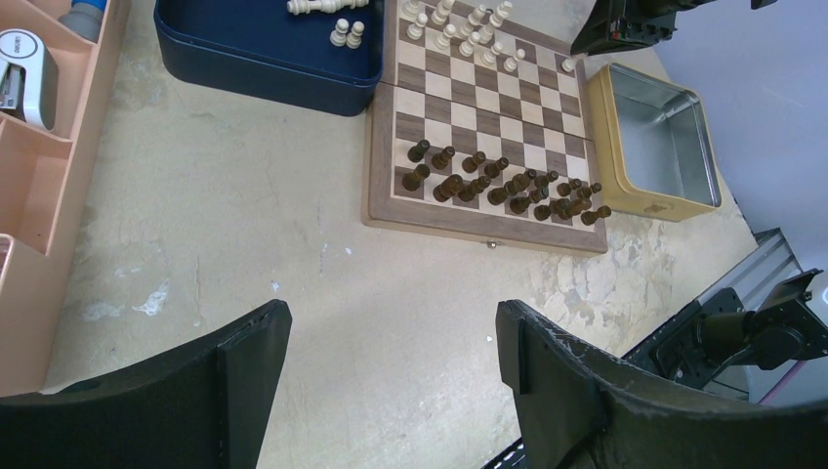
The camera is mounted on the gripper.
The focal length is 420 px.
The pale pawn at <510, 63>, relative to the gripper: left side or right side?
Right!
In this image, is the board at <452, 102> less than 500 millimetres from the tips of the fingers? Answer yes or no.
Yes
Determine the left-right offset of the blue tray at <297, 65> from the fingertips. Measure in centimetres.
About 9.6 centimetres to the left, I think.
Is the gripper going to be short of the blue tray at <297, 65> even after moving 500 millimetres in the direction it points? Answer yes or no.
No
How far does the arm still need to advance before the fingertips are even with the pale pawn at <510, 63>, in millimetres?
Something like 401 millimetres.
